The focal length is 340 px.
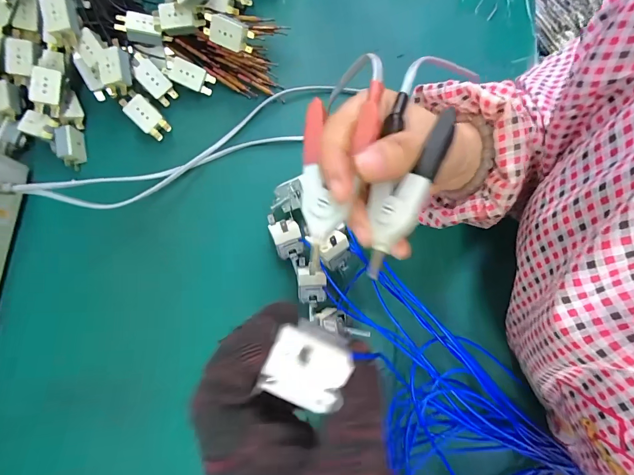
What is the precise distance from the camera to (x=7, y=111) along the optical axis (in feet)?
1.30

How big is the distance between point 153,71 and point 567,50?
43.2cm

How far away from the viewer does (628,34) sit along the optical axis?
0.630 ft

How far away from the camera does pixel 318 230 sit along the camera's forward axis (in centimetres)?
16.5

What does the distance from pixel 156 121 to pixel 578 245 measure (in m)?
0.42

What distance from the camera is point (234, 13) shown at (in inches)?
15.97

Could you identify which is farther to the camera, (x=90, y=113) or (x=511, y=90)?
(x=90, y=113)

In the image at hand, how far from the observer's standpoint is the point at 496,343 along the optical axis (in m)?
0.35

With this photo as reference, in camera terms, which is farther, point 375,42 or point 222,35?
point 375,42

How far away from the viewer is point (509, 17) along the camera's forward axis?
423 mm

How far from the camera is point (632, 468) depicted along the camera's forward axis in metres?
0.18

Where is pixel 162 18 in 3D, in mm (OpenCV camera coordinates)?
(-174, -247, 380)

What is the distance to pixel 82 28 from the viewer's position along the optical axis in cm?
38.1

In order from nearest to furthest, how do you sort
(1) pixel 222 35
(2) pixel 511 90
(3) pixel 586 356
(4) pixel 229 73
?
1. (3) pixel 586 356
2. (2) pixel 511 90
3. (1) pixel 222 35
4. (4) pixel 229 73

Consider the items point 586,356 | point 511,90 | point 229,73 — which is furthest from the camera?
point 229,73

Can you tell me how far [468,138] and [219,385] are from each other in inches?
8.32

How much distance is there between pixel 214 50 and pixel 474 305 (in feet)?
1.38

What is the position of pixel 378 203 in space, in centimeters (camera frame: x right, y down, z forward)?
(3.1, -1.7, 17.2)

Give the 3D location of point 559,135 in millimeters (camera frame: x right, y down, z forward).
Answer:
(179, -75, 249)

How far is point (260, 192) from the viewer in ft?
1.35

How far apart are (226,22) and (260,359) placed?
365 millimetres

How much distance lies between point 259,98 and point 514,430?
1.423ft
